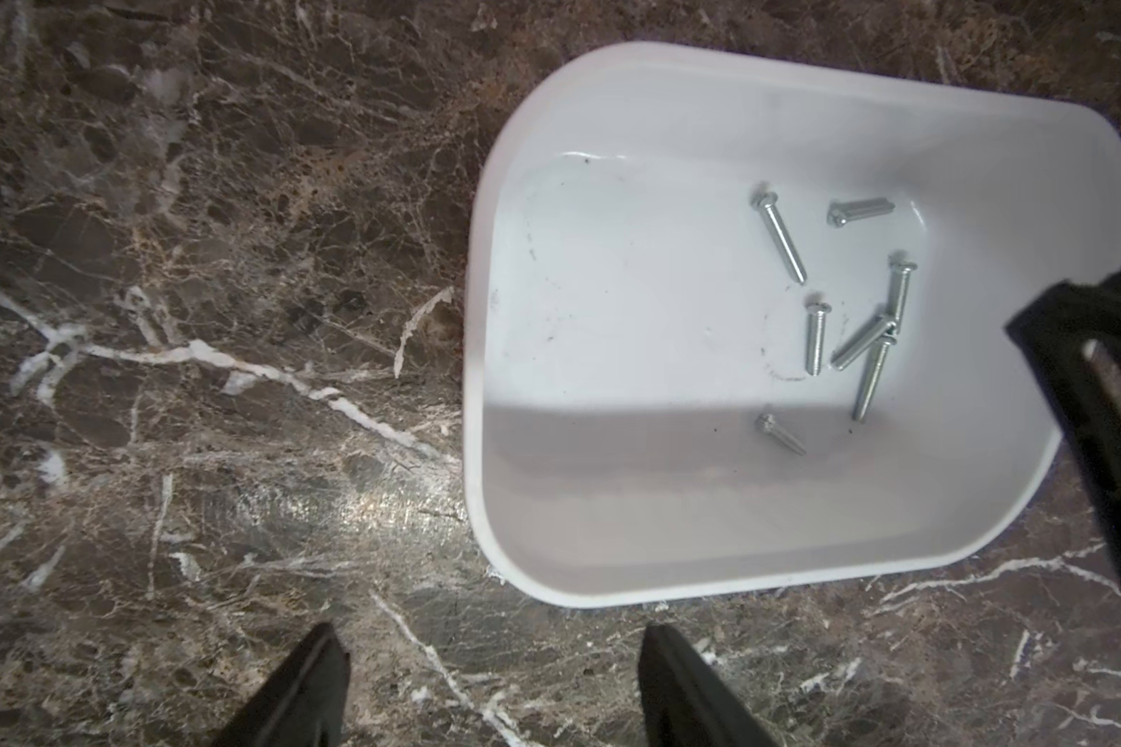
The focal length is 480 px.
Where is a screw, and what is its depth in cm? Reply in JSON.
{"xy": [763, 202], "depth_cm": 20.4}
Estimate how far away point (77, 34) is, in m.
0.148
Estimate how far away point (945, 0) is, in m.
0.200
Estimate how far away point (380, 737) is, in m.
0.238
